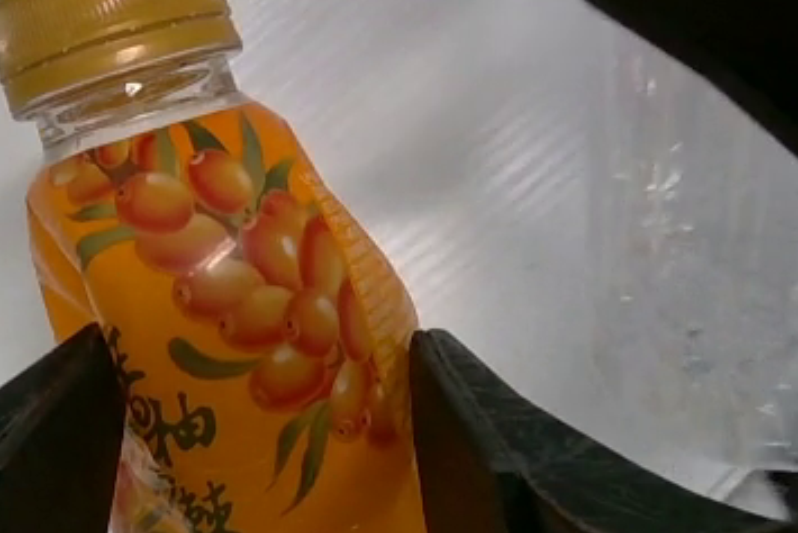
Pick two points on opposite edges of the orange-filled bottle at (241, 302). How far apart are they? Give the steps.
Physical size ≈ 4.7 cm
Edges: (108, 342), (384, 260)
Apparent size = sqrt((384 - 108)^2 + (342 - 260)^2) = 288 px
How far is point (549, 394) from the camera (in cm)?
28.3
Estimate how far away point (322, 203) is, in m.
0.14
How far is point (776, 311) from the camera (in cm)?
30.1
